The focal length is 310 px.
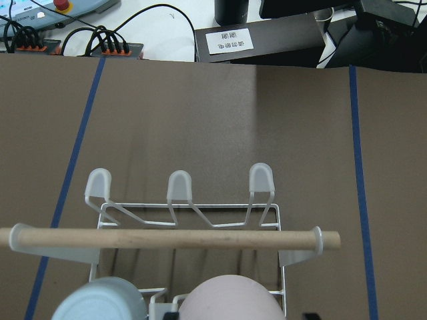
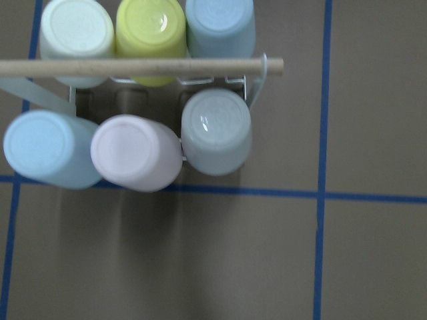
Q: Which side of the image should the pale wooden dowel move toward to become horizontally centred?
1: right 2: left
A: 1: right
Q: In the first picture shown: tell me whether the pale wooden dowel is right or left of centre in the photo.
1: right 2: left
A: 2: left
